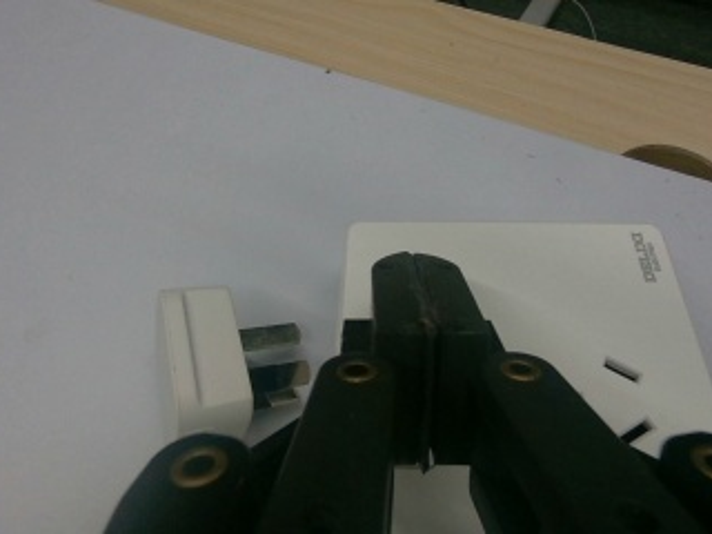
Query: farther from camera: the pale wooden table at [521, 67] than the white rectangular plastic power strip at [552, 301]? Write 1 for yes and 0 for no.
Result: 1
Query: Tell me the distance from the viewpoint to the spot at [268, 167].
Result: 17.9 cm, roughly.
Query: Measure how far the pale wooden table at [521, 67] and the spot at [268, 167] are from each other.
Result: Somewhere around 13.8 cm.
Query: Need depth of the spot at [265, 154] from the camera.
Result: The spot at [265, 154] sits about 18.2 cm away.
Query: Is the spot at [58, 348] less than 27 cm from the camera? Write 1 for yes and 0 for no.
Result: 1
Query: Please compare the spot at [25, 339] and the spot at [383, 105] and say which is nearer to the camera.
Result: That would be the spot at [25, 339].
